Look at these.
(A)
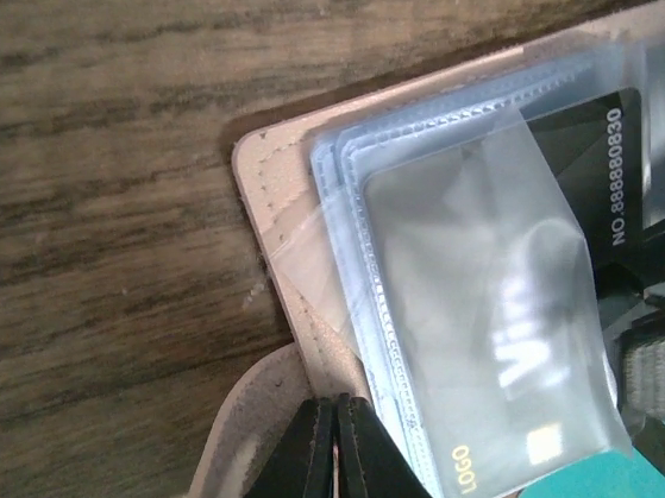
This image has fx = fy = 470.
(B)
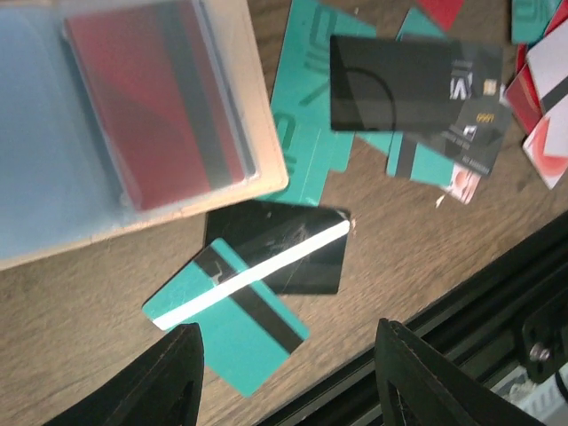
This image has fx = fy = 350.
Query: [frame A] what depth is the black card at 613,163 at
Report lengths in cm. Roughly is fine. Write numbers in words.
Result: nine centimetres
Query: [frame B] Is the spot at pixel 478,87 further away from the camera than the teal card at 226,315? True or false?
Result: true
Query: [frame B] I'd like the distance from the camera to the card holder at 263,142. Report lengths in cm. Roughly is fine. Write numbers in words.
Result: eighteen centimetres
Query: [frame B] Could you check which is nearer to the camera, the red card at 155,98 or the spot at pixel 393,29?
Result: the red card at 155,98
